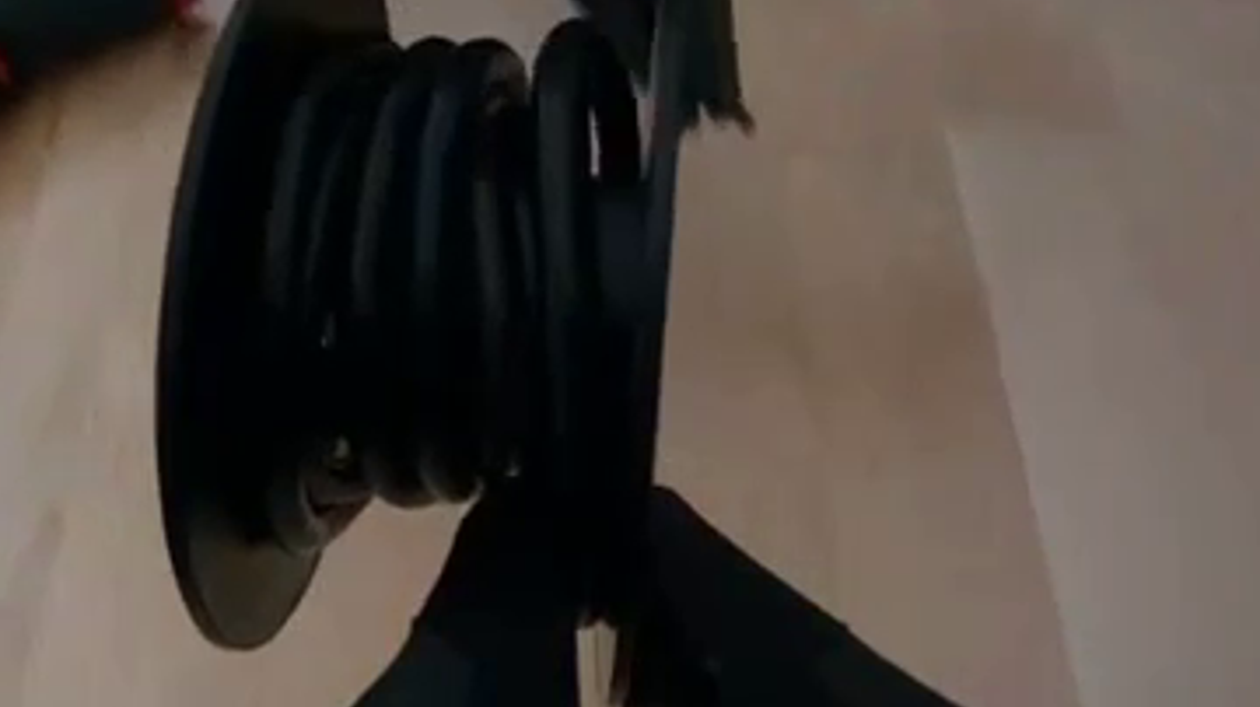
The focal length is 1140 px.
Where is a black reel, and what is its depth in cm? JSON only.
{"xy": [414, 281], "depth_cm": 9.2}
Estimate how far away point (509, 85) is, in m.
0.101
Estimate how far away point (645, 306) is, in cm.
8.7
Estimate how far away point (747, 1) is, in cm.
34.7
